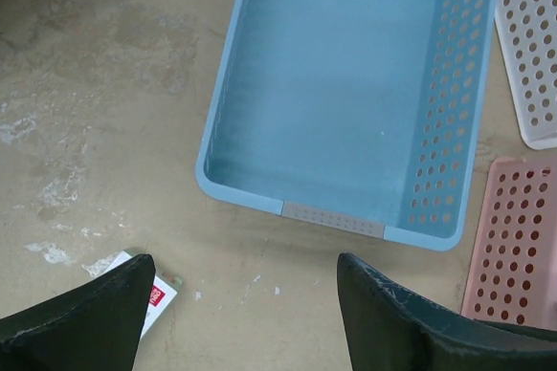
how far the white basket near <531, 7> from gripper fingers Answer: 41.6 cm
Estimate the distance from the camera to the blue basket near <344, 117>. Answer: 36.7 cm
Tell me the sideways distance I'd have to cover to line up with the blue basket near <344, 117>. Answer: 8.8 cm to the right
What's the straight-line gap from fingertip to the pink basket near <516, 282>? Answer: 29.5 cm
